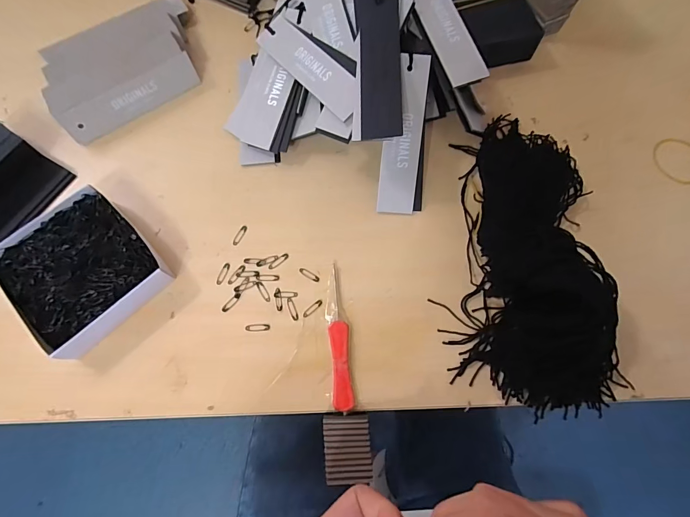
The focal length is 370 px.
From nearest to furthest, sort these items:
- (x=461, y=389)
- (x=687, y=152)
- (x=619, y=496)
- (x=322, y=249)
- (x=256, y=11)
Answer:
(x=461, y=389)
(x=322, y=249)
(x=687, y=152)
(x=256, y=11)
(x=619, y=496)

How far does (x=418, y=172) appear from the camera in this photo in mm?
315

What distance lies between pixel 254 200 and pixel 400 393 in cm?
20.4

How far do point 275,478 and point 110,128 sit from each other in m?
0.408

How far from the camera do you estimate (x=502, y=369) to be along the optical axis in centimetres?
28.1

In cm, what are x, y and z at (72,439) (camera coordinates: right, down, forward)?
(-66.7, 44.5, 90.0)

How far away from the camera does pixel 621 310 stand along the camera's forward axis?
0.992 ft

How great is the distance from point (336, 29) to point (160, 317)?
280mm

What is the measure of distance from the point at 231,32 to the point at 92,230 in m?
0.249

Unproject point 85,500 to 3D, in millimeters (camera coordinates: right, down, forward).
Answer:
(-614, 574, 870)

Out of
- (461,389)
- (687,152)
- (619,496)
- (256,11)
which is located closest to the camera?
(461,389)

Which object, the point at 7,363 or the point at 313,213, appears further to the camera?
the point at 7,363

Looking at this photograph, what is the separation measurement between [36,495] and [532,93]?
1.263 metres

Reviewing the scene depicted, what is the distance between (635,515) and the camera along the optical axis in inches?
32.96

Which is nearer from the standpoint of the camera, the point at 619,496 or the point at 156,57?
the point at 156,57

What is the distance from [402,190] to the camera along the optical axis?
1.045 feet

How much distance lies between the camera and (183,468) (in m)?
0.897

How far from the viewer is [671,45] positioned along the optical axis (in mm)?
393

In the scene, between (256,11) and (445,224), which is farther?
(256,11)

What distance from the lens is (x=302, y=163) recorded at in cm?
34.3

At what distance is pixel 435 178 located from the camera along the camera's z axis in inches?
13.28

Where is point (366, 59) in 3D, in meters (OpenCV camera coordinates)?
(0.017, -0.157, 0.289)

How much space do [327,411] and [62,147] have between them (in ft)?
1.112
